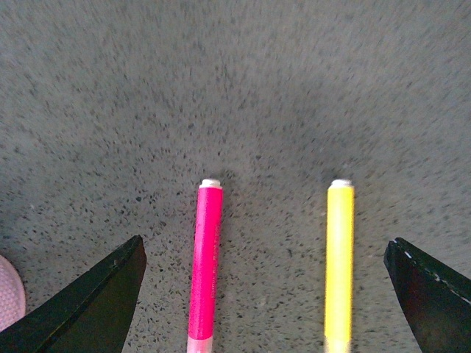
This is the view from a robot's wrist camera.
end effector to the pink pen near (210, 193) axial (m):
0.078
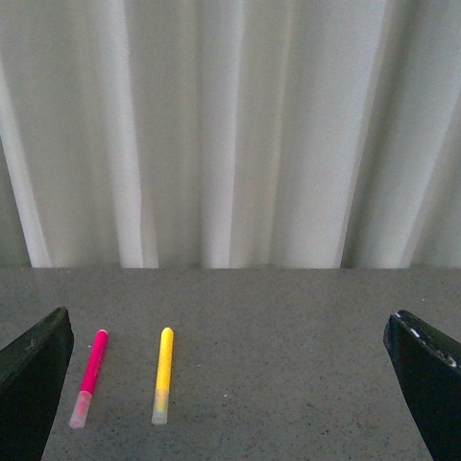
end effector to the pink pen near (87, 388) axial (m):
0.205
